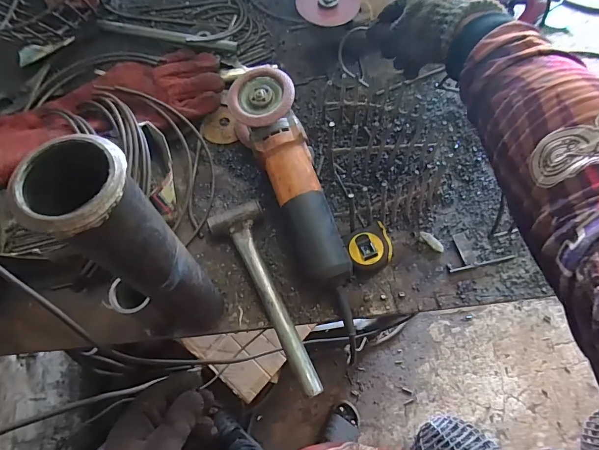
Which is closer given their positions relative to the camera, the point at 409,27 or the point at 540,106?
the point at 540,106

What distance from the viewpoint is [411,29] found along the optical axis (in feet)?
1.314

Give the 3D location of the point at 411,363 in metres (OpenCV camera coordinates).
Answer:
(0.384, 0.476, 1.261)

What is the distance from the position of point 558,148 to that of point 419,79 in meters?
0.376

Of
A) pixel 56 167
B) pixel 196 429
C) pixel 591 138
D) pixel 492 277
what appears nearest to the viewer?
pixel 56 167

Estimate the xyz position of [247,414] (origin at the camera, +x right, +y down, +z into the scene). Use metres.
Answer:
(-0.170, 0.616, 1.193)

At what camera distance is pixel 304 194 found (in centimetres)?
44.4

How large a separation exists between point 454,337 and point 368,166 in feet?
3.322

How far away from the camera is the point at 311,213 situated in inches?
17.25

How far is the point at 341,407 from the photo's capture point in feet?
3.896

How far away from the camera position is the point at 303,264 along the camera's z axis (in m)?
0.437

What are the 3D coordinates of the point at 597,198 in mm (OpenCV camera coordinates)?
(180, -16, 221)

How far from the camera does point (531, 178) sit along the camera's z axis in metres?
0.266

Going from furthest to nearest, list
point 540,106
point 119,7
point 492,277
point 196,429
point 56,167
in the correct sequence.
point 196,429, point 119,7, point 492,277, point 540,106, point 56,167

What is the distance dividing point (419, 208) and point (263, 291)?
0.236m

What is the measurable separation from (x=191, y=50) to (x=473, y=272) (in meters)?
0.520

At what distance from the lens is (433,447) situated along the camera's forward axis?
3.594ft

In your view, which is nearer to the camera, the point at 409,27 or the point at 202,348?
the point at 409,27

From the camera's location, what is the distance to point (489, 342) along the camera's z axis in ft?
4.195

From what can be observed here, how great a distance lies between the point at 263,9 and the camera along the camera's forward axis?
636 millimetres

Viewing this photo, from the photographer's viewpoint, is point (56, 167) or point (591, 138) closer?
point (56, 167)

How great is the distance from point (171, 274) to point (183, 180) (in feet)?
0.905

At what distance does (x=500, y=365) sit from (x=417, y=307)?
3.427 feet
